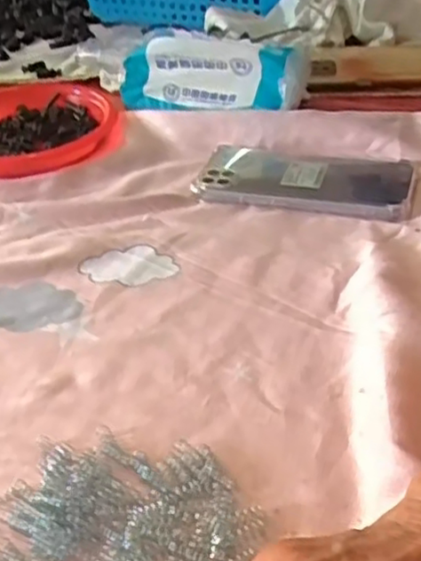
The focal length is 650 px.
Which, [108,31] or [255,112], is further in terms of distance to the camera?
[108,31]

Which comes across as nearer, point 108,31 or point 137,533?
point 137,533

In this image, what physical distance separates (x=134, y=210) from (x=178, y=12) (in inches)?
17.69

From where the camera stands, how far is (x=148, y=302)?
1.352 ft

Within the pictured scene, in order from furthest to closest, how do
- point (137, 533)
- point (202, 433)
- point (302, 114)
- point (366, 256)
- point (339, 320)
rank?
point (302, 114)
point (366, 256)
point (339, 320)
point (202, 433)
point (137, 533)

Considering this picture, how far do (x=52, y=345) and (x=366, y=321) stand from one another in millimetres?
183

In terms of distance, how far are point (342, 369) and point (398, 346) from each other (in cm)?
3.2

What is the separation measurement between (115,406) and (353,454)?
126 millimetres

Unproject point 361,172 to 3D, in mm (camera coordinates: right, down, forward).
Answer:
(120, -84, 535)

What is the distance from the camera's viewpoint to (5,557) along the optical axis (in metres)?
0.272

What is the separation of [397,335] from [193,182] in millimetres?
243

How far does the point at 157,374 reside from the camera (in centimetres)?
35.9

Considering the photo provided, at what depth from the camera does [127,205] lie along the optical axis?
0.511m

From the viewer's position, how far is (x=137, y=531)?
0.272 meters

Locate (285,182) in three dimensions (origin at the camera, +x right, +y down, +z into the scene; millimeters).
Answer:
(57, -73, 514)

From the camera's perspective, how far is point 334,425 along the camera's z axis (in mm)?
319

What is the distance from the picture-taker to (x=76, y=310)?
0.413 metres

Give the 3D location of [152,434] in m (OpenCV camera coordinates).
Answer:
(-0.029, 0.078, 0.323)

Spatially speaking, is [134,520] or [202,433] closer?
[134,520]

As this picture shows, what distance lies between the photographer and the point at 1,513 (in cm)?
28.9

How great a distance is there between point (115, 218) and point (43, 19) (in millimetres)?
542

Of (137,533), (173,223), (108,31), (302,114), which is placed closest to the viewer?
(137,533)

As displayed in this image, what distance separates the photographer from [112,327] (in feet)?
1.299
